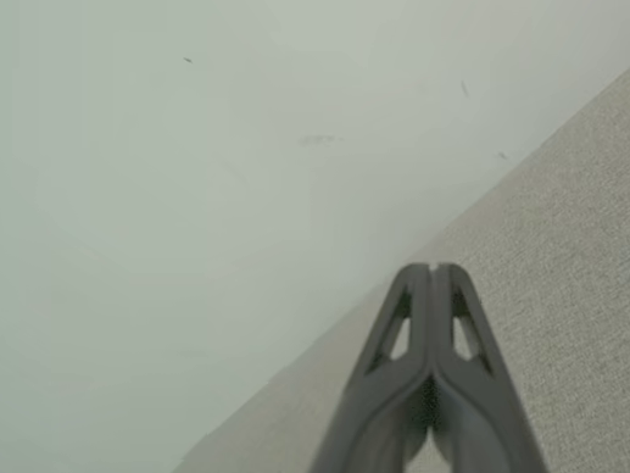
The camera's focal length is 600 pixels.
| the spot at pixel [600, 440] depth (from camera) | 20.7 centimeters |
